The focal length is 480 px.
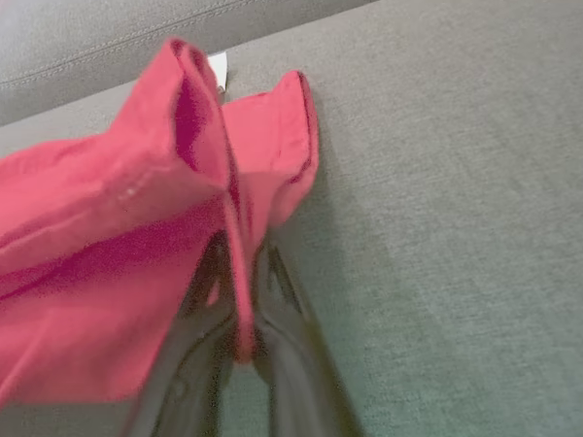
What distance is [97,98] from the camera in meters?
0.33

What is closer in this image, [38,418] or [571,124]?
[38,418]

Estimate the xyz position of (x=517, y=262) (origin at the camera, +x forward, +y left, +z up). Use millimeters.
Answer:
(183, -81, -16)

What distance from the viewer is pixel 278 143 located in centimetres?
23.0

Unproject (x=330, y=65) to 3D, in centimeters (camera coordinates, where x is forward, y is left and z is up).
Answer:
(28.3, -2.3, 9.0)

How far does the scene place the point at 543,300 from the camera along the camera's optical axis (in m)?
0.17

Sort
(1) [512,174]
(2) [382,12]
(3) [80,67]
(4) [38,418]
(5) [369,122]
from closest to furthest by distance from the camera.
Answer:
(4) [38,418] < (1) [512,174] < (5) [369,122] < (2) [382,12] < (3) [80,67]

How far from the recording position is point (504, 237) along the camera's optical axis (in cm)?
18.9

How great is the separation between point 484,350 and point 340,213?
0.249 feet

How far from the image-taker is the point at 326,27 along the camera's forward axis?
12.76 inches

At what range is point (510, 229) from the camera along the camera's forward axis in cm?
19.1

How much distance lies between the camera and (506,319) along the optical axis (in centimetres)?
17.1

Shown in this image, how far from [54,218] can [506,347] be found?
147mm

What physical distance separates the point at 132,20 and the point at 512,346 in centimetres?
43.5

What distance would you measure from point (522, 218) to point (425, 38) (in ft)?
0.45

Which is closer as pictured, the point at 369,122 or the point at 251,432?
the point at 251,432

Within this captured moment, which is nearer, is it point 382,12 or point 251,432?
point 251,432

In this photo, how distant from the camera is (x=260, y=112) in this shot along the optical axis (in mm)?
253

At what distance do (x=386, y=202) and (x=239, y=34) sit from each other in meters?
0.31

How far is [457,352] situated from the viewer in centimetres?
16.7

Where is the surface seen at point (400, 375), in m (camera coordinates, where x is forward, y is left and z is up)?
(0.166, -0.036, -0.052)

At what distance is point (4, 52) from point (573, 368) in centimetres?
55.5

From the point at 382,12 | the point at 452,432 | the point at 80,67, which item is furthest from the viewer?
the point at 80,67
